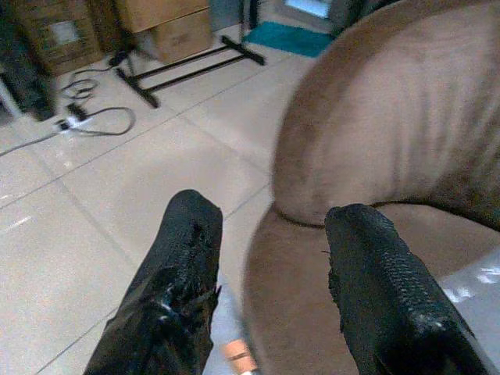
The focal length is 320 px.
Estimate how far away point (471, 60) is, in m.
0.481
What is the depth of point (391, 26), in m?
0.474
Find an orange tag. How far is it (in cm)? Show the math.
Location: (237, 351)
Edges: (230, 362), (250, 352)
Size in pixels = sqrt((250 - 230)^2 + (362 - 352)^2) = 22 px
Physical size: about 3.2 cm
Distance from the camera = focal length * physical size / size in pixels = 320 * 3.2 / 22 = 46.5 cm
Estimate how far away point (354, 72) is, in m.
0.456
